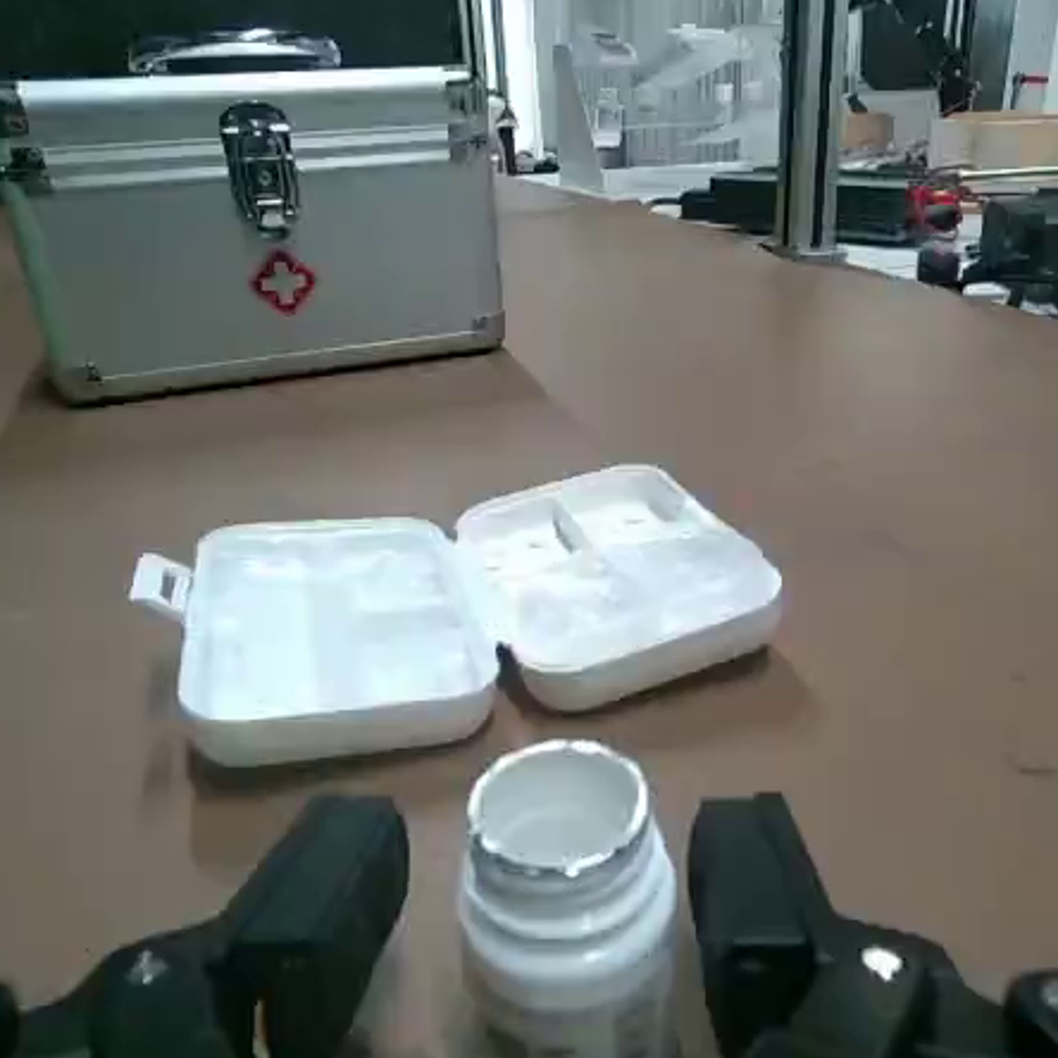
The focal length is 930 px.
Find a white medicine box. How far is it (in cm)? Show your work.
Pixel: (465, 601)
Edges: (182, 660), (773, 566)
Apparent size = sqrt((773 - 182)**2 + (660 - 566)**2) = 598 px
Real size ~ 15.3 cm
Depth = focal length * real size / apparent size = 930 * 15.3 / 598 = 23.8 cm
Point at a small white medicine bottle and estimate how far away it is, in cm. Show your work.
Pixel: (563, 920)
Edges: (461, 919), (675, 919)
Apparent size = 675 - 461 = 214 px
Real size ~ 3.1 cm
Depth = focal length * real size / apparent size = 930 * 3.1 / 214 = 13.5 cm
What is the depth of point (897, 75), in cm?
384.0
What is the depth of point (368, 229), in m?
0.50
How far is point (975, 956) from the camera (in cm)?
16.7
